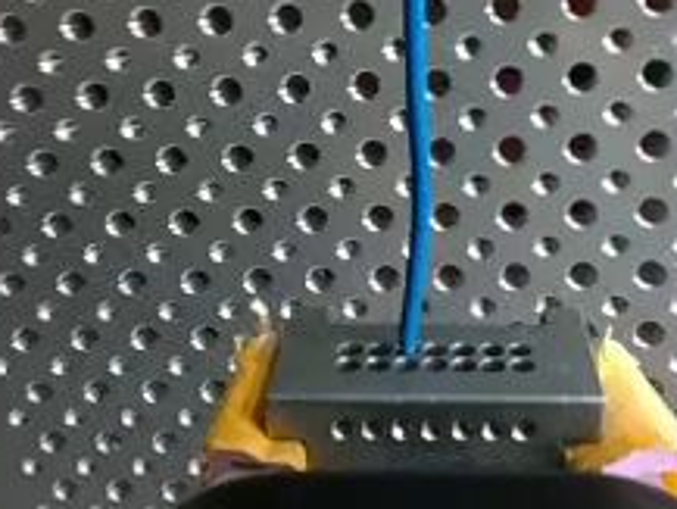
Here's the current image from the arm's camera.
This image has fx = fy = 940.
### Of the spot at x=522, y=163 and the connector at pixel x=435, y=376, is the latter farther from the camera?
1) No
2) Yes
1

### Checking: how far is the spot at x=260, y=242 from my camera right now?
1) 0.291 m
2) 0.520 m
1

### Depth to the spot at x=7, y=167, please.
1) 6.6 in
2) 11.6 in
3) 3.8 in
2

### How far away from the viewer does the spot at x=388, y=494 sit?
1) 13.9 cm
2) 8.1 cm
2

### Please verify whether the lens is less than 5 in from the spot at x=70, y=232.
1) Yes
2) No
2

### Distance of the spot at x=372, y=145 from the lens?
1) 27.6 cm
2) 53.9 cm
1

